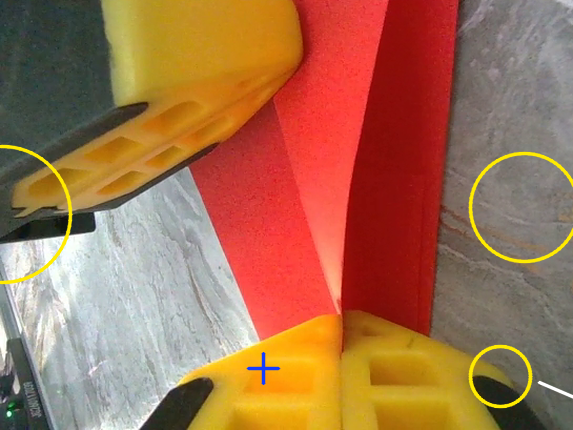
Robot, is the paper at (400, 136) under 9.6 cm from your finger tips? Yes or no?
yes

